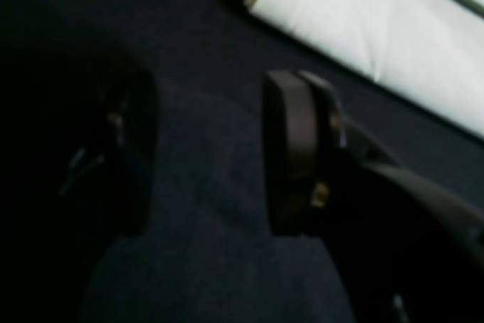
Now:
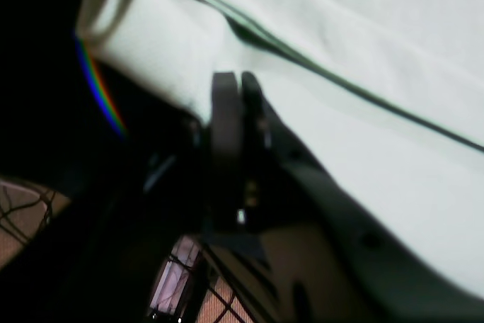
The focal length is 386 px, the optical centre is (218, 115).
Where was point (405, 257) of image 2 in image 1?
on the gripper
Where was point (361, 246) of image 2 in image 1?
on the gripper
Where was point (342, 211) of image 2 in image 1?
on the gripper
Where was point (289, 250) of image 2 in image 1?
on the gripper
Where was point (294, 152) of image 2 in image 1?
on the gripper
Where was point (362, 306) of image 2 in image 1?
on the gripper
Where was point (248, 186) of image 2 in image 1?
on the gripper
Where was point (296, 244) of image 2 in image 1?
on the gripper
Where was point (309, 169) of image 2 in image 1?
on the gripper
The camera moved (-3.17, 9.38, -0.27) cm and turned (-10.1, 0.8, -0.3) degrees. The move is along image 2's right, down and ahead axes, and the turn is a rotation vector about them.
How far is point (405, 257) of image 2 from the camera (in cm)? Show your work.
Same point in image 1: it moves with the camera, so can't triangulate
Estimated depth ≈ 6.1 cm
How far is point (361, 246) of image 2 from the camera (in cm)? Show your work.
Same point in image 1: it moves with the camera, so can't triangulate
Estimated depth ≈ 6.2 cm
